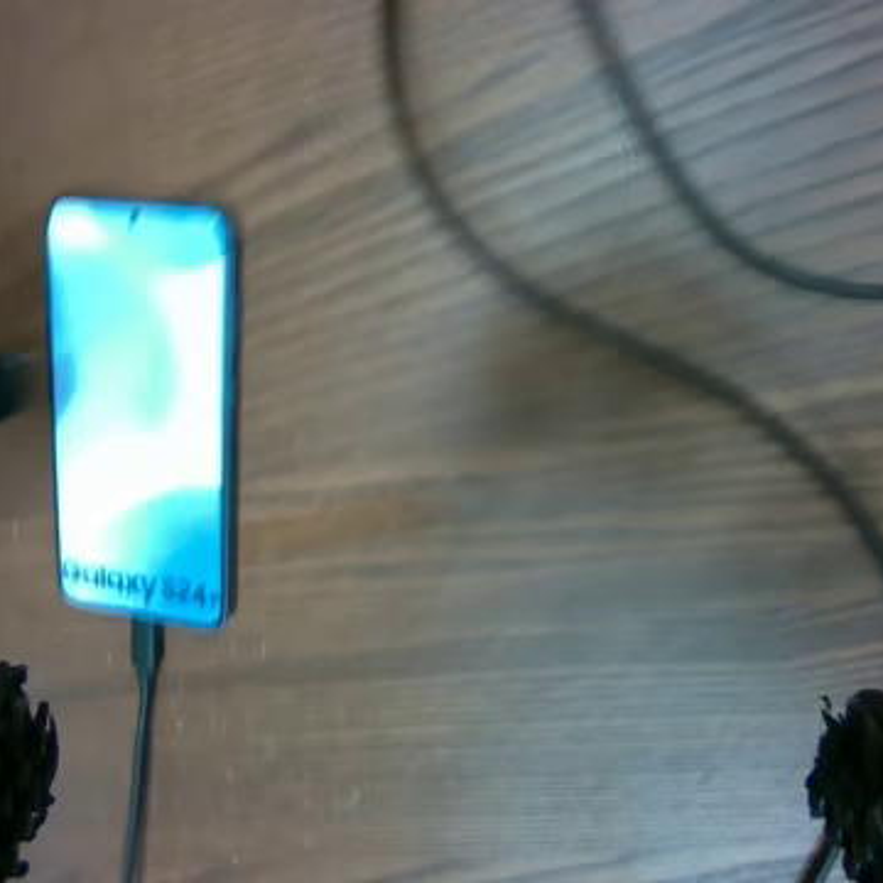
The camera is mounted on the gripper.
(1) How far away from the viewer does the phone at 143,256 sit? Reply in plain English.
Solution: The camera is 28.1 cm from the phone at 143,256.
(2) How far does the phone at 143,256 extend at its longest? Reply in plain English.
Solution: Looks like 15.7 cm.
